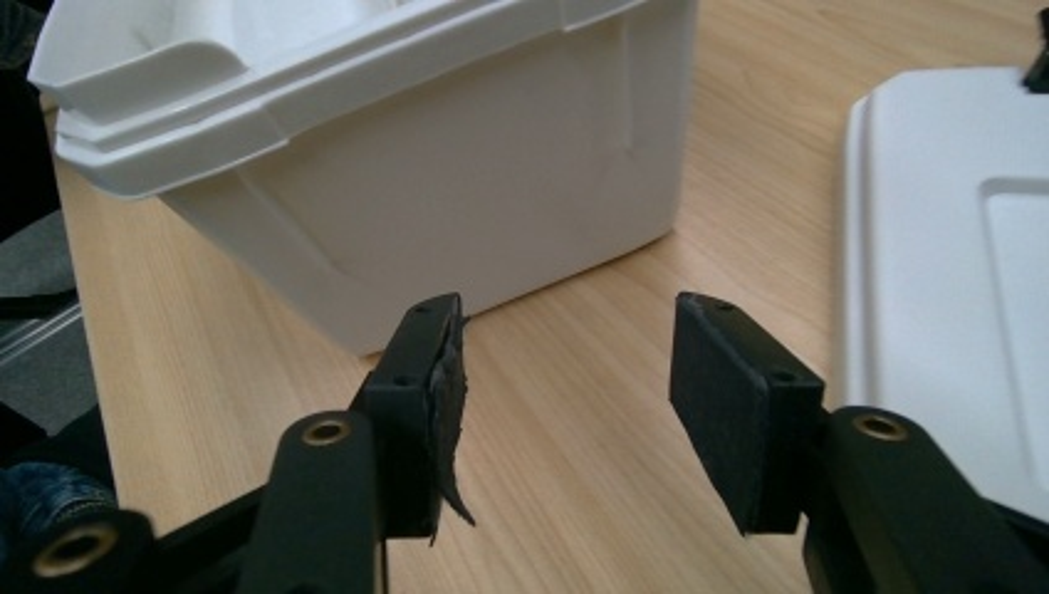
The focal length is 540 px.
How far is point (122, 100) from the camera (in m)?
0.114
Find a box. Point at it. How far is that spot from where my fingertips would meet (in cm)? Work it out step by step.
Where the fingertips would meet: at (566, 328), depth ≈ 11.2 cm
Box: at (416, 149), depth ≈ 14.8 cm
Forward = object depth - fingertip depth = 14.8 - 11.2 = 3.6 cm
Right of the fingertips ≈ -3.8 cm
Down from the fingertips ≈ -4.7 cm
Total distance = √(forward² + right² + down²) = √(3.6² + (-3.8)² + (-4.7)²) = 7.0 cm
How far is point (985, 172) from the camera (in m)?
0.188
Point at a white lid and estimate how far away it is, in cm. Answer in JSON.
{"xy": [946, 350], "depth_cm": 16.1}
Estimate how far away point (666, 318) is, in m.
0.214
